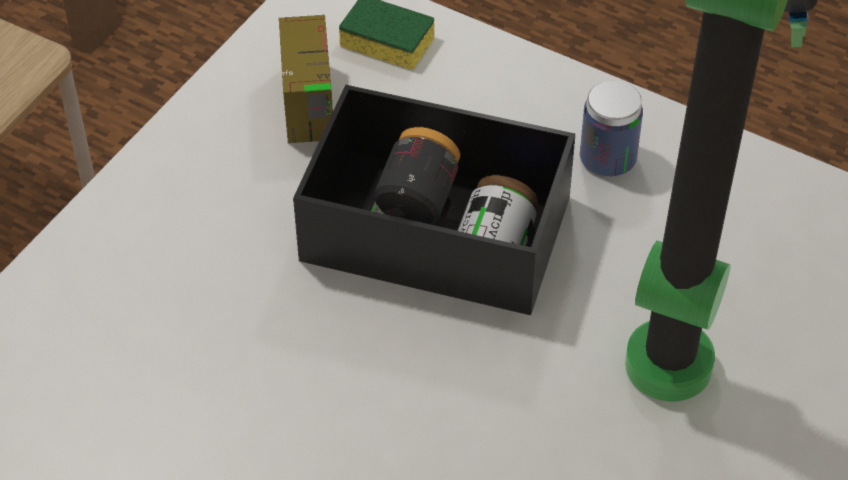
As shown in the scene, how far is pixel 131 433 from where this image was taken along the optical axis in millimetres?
2048

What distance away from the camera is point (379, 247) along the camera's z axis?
2.143 metres

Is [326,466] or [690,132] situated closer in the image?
[690,132]

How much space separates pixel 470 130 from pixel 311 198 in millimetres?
239

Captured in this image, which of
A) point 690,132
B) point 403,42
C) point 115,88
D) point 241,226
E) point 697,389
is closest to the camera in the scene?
point 690,132

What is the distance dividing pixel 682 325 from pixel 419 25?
0.658 metres

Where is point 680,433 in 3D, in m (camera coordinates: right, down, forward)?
(0.297, 0.224, 2.045)

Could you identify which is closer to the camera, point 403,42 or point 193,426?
point 193,426

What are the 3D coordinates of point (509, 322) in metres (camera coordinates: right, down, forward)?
(0.104, 0.100, 2.149)

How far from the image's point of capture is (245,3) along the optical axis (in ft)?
12.804

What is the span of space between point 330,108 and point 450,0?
1659mm

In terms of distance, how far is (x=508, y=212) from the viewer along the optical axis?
6.988 feet

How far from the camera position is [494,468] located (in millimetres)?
2016

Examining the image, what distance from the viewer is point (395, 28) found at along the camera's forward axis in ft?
7.956

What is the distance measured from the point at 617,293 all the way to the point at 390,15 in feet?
1.773

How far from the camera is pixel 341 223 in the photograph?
83.82 inches

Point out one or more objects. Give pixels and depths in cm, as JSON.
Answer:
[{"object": "box", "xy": [305, 77], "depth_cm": 228.4}]

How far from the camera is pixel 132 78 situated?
3.754 meters
